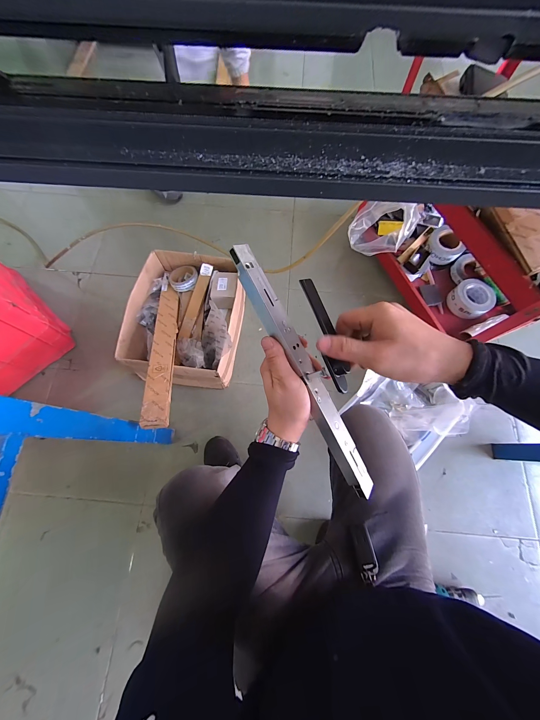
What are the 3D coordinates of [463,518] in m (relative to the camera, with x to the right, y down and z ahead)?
(0.609, 0.498, 0.819)

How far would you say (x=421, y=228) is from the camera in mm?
1008

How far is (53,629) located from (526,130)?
129.8 centimetres

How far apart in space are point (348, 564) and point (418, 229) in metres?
1.112

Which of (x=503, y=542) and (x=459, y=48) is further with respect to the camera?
(x=503, y=542)

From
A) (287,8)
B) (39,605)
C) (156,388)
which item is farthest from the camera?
(39,605)

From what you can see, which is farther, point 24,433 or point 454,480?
point 454,480

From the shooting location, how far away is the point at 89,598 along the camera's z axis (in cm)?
77.7

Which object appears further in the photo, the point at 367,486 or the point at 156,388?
the point at 156,388

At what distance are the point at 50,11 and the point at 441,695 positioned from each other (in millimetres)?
665

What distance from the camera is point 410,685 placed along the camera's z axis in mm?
339

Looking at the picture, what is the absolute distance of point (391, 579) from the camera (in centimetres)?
44.2

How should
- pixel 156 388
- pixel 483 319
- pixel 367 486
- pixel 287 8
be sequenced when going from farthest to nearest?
pixel 483 319 → pixel 156 388 → pixel 367 486 → pixel 287 8

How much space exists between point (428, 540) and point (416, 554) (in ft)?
1.460

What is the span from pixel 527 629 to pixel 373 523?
2.418ft

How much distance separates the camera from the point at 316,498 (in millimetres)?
815

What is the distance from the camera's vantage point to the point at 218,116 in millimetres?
123

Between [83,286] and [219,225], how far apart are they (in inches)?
25.34

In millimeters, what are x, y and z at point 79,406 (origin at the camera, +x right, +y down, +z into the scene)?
(-663, 162, 906)

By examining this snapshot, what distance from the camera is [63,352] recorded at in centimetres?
93.9

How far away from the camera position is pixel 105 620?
76.2 cm

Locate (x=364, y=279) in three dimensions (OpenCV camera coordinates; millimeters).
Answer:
(377, -320, 1039)

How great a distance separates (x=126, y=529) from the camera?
82.0 centimetres
